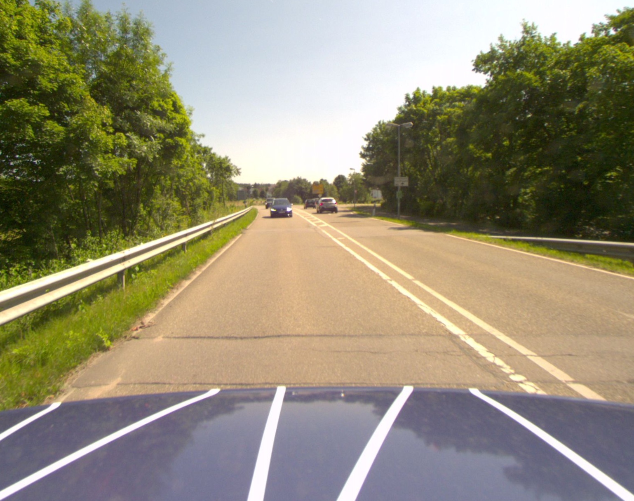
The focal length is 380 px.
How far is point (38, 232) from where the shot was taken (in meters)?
12.4

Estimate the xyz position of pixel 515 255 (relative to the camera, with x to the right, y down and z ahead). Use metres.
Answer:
(4.75, 0.06, 9.74)

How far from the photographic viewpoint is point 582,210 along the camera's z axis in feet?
56.7

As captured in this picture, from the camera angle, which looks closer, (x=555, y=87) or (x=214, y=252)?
(x=214, y=252)

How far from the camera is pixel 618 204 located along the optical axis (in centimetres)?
1525

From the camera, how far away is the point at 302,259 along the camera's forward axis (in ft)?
31.6

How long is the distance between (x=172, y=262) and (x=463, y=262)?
6.81 meters

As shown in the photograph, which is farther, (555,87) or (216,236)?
(555,87)

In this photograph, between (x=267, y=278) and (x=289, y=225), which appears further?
(x=289, y=225)

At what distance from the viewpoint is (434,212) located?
33316 mm

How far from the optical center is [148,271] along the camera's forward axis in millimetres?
7856

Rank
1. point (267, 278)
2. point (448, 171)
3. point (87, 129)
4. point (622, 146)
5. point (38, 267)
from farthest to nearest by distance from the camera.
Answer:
1. point (448, 171)
2. point (622, 146)
3. point (38, 267)
4. point (87, 129)
5. point (267, 278)

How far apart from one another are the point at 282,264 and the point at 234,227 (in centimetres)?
1066

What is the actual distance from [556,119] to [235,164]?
49.7 meters

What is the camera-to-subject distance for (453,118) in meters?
25.7

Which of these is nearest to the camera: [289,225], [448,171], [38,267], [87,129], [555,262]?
[555,262]

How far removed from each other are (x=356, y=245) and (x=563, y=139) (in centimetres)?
1075

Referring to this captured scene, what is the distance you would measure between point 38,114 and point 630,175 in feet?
66.3

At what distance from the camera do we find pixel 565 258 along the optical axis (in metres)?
9.05

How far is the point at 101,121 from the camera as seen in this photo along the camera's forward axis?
10.4 m

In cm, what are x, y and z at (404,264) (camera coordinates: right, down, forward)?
(191, 27, 881)

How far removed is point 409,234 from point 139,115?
446 inches

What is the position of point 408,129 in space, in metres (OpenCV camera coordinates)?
(7.11, -9.64, 29.52)
